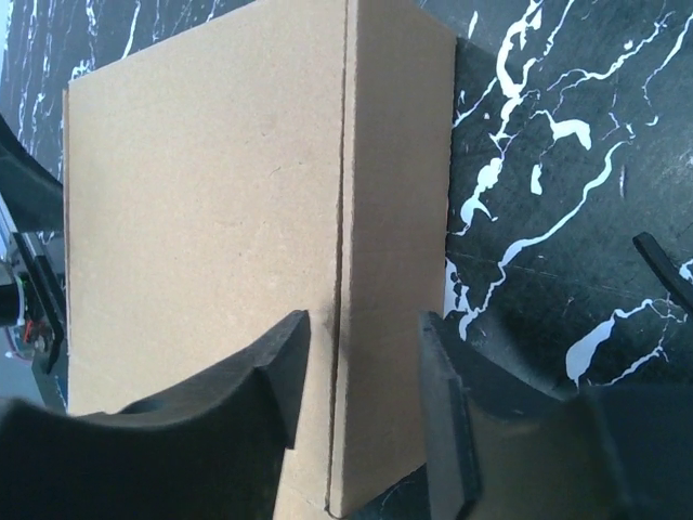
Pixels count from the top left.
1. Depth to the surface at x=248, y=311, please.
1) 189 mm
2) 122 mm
1
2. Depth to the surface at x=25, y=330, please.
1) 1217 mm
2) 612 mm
2
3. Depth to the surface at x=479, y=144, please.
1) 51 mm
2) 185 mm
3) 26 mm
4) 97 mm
2
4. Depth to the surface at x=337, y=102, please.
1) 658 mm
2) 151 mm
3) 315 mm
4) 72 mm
2
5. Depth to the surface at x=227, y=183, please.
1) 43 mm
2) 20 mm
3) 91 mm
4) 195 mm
4
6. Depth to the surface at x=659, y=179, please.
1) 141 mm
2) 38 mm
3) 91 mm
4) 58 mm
1
